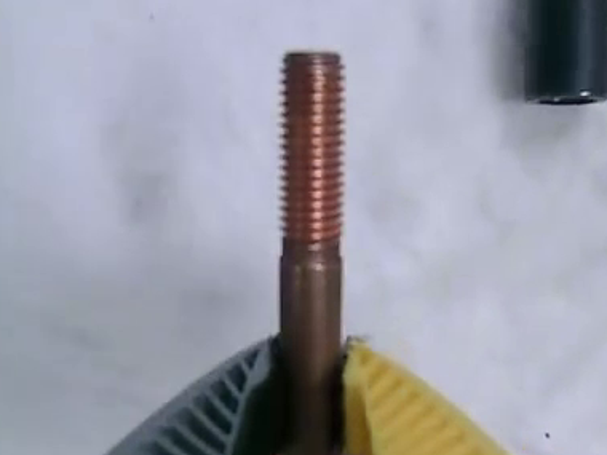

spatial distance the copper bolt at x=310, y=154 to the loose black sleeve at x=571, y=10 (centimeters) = 7.2
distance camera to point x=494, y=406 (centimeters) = 16.8
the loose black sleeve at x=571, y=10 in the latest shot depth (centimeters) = 14.5
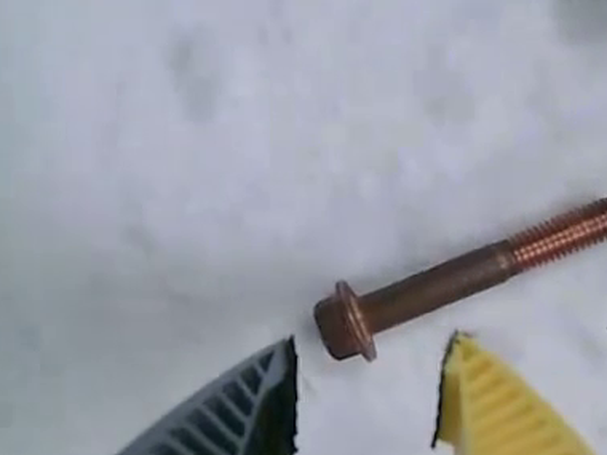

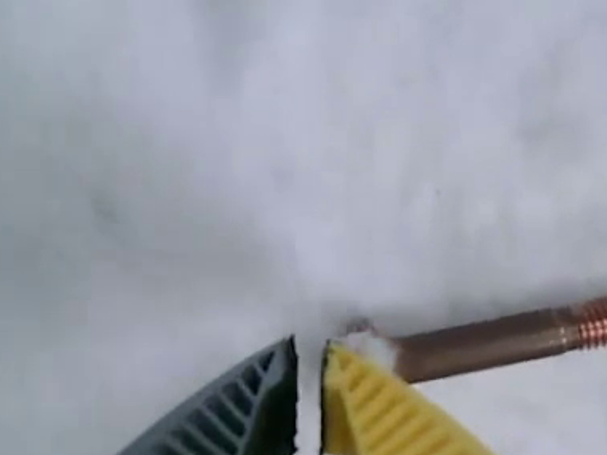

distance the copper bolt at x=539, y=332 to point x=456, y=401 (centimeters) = 2.6
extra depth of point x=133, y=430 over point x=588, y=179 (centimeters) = 2.7
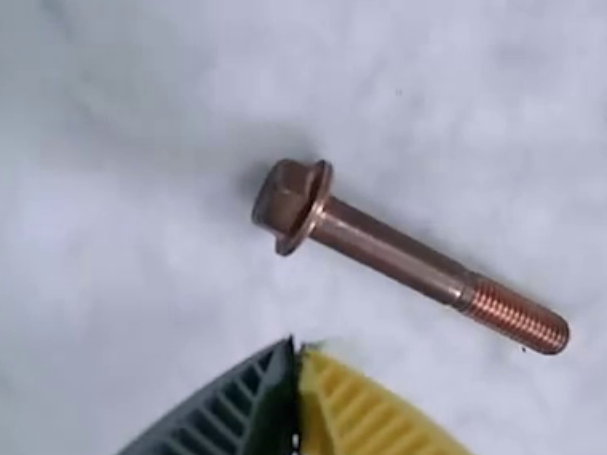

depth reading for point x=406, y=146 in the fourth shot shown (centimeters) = 14.6
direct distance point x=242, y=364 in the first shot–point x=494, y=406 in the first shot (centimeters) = 7.7
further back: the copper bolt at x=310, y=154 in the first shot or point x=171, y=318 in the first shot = point x=171, y=318 in the first shot
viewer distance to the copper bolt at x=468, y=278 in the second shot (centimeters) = 16.3
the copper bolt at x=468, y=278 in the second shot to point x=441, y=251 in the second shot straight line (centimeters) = 1.2
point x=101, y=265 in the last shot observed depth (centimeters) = 16.3
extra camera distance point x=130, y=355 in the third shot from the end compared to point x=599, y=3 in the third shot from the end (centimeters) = 3.1
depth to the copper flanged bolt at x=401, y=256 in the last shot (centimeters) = 14.8
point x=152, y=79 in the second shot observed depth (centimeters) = 18.2
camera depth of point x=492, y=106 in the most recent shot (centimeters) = 14.2
